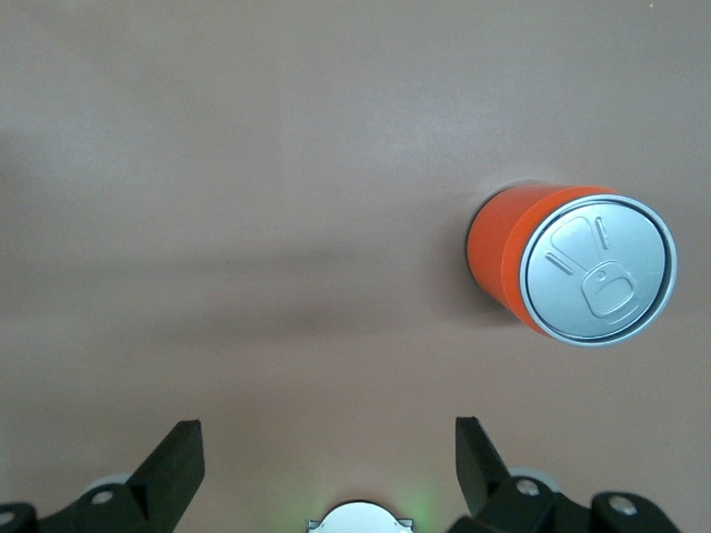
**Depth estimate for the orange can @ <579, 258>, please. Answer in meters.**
~0.441 m

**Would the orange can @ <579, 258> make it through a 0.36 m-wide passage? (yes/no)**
yes

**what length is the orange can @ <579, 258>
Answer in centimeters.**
~24.4 cm

